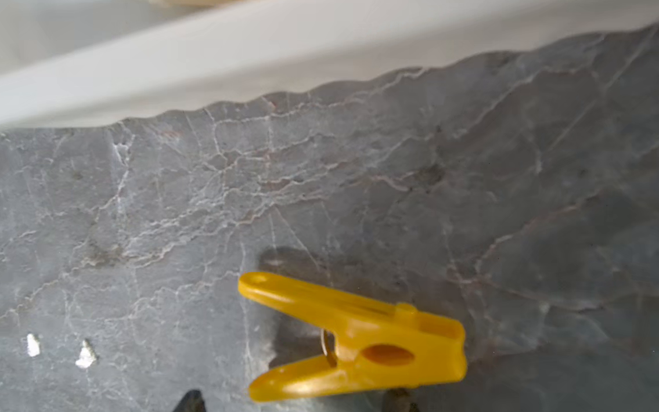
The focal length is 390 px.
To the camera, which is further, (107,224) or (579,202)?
(107,224)

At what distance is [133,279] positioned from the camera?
0.13 m

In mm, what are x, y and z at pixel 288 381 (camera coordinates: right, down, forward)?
(-11, 42, 102)

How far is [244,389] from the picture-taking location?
0.12m

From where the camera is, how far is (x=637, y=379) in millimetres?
87

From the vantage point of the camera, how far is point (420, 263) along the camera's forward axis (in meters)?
0.10

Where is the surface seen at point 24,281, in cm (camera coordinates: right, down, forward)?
(-12.2, 2.8, 14.4)

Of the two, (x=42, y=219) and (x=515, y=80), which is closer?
(x=515, y=80)

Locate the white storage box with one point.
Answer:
[325, 34]

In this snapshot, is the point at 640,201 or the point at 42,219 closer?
the point at 640,201

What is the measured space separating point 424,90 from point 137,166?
0.296ft

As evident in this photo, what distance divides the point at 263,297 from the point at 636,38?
3.67 inches

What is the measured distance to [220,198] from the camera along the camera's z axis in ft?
0.37

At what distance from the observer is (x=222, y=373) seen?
11.8cm

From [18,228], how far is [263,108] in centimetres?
11.7

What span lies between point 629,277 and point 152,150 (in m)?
0.12

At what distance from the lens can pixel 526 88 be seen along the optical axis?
8.8cm

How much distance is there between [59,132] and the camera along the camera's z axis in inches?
5.20
